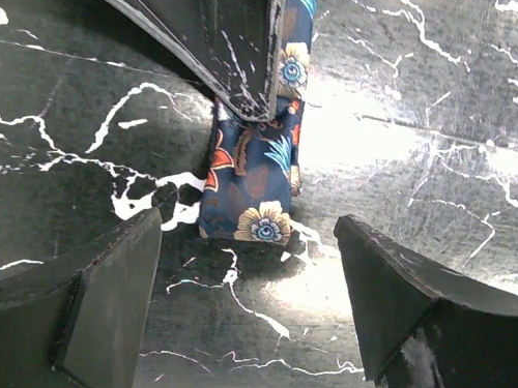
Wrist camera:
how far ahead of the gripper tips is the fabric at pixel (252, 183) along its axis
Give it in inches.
0.7 in
